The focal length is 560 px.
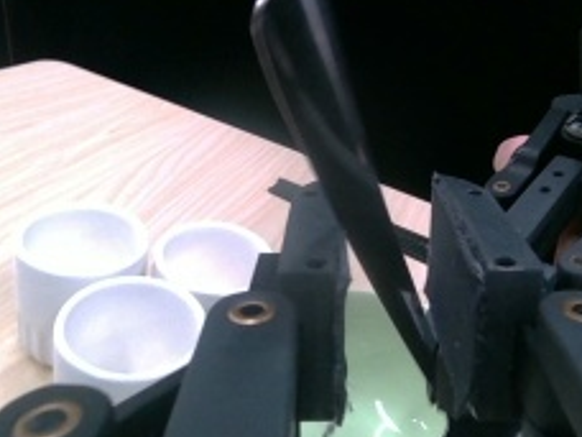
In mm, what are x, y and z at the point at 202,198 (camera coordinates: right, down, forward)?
(-73, -18, 478)

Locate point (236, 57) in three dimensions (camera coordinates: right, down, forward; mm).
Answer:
(-124, -371, 1269)

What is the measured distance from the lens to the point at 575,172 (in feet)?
0.569

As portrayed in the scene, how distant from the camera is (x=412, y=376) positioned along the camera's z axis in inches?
11.21

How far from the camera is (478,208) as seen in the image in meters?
0.092

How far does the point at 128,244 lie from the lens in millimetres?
307

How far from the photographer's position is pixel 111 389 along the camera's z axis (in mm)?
225

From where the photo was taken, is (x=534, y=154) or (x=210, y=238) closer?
(x=534, y=154)

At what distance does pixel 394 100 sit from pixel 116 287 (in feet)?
3.202

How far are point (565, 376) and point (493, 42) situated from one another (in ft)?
3.618

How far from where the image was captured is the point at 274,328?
0.069 meters

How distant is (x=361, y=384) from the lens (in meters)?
0.286

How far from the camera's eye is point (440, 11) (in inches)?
41.40

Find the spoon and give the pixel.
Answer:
(325, 100)

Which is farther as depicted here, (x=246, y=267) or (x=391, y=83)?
(x=391, y=83)

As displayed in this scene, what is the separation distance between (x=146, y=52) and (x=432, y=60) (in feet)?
2.291

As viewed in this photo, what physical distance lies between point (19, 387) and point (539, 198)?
263 mm

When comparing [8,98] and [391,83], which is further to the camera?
[391,83]
